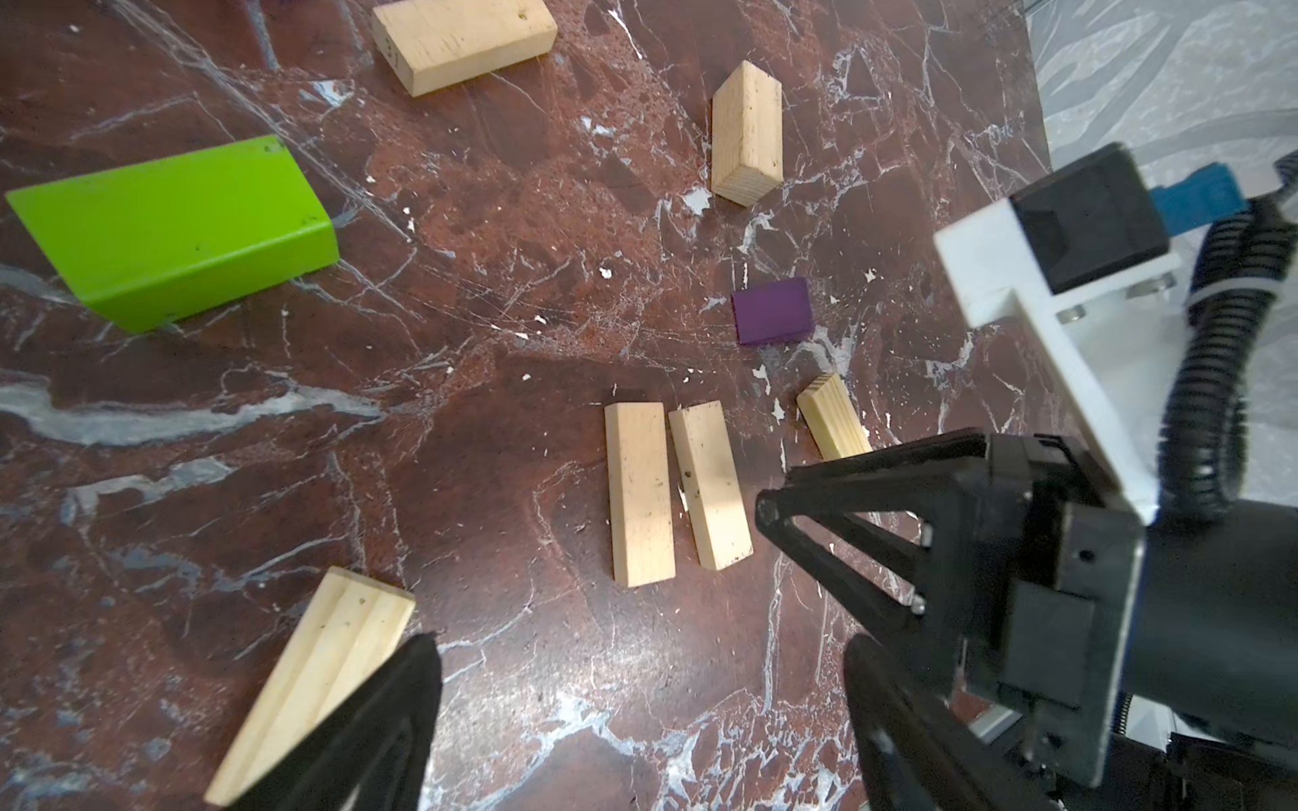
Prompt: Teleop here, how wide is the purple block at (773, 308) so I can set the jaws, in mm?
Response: That'd be about 41 mm.

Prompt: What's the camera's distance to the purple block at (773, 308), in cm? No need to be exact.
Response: Looks like 26 cm.

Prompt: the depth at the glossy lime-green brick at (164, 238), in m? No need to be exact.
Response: That's 0.12 m.

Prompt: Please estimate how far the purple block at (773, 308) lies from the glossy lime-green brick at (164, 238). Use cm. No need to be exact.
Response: That's roughly 24 cm.

